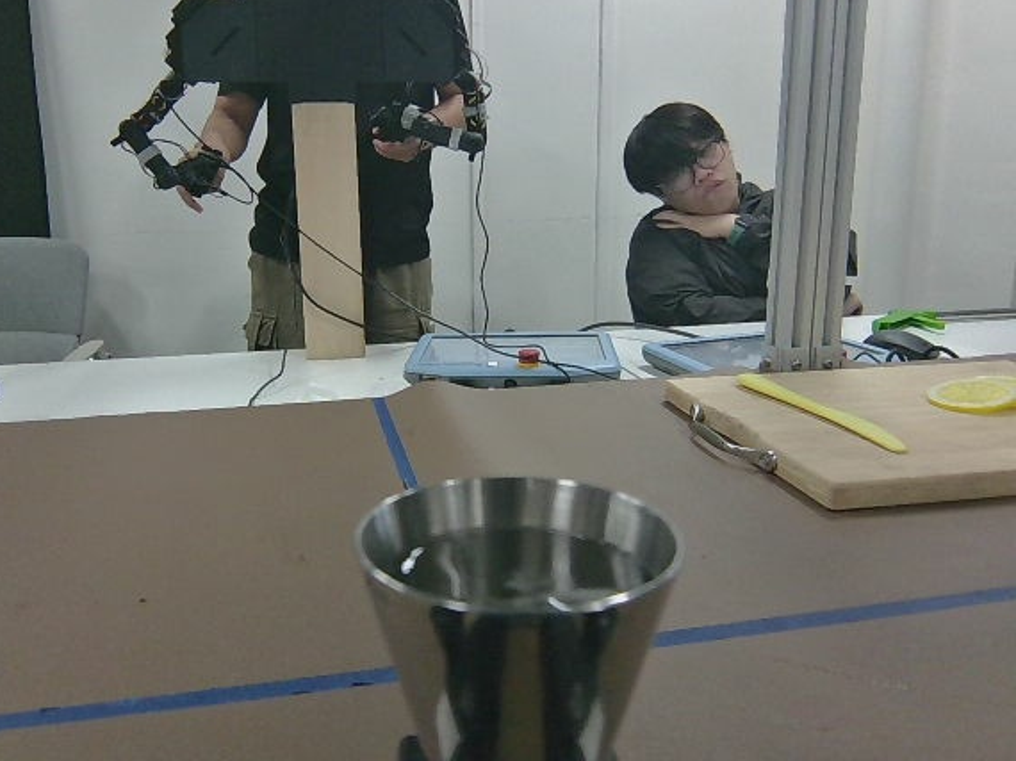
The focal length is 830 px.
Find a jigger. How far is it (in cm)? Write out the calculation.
Pixel: (555, 622)
Endpoints: (378, 618), (658, 618)
Size in the image = 658 − 378 = 280 px
True size ≈ 7.2 cm
Depth = focal length × true size / size in the image = 830 × 7.2 / 280 = 21.3 cm
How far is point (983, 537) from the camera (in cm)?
44.2
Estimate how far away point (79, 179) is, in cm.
244.9
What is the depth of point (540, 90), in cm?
262.1
